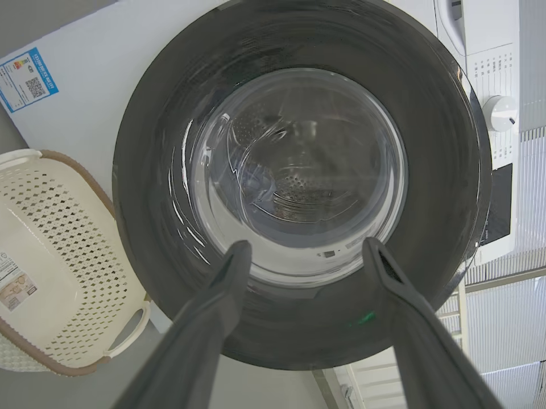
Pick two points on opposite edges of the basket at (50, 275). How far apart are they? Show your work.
Physical size: about 27.6 cm
Edge pixels: (50, 151), (50, 370)
Apparent size = 370 - 151 = 219 px
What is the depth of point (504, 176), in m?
0.451
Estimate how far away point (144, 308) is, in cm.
44.9
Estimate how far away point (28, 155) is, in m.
0.334
